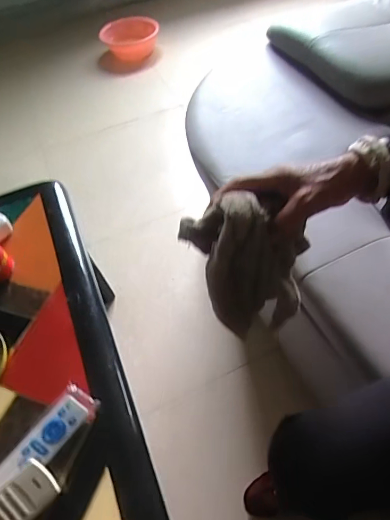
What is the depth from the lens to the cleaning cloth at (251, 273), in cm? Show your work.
Opposite edges: (222, 197), (284, 323)
Real size parallel to the image plane: about 16.7 cm
Apparent size = sqrt((284 - 222)^2 + (323 - 197)^2) = 140 px
Focal length: about 400 px
Depth = focal length * real size / apparent size = 400 * 16.7 / 140 = 47.7 cm
